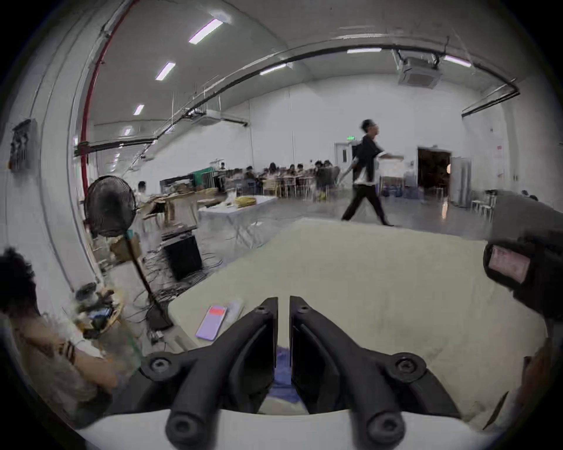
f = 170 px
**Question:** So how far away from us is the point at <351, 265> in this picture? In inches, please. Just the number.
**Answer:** 32.7

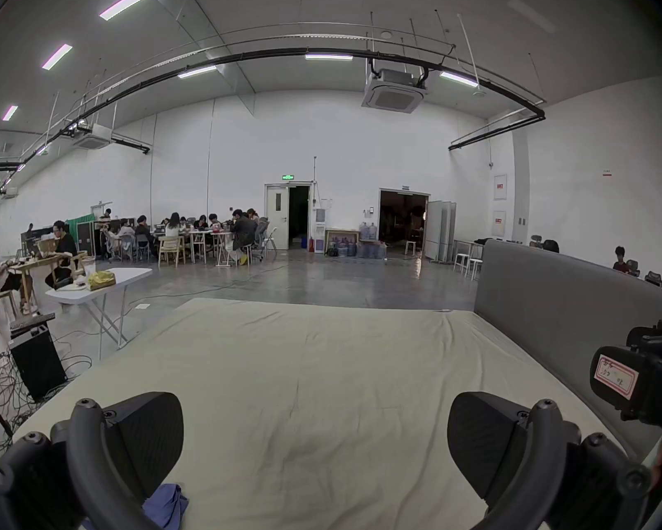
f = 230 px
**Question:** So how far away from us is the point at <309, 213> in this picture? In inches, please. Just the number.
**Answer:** 273.3

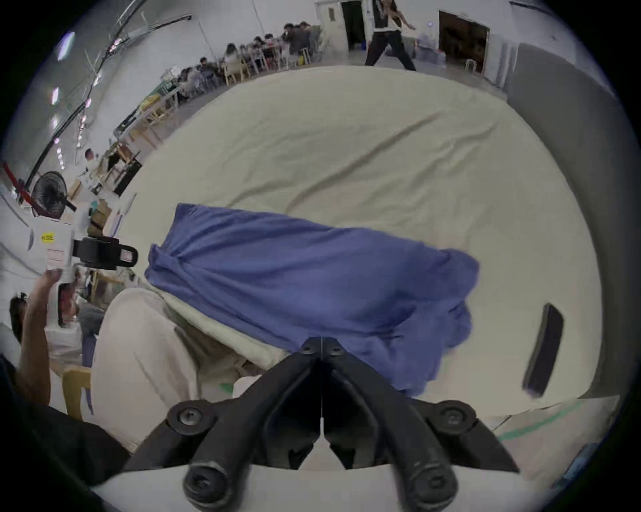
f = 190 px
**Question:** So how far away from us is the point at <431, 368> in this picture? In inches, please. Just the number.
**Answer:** 6.9

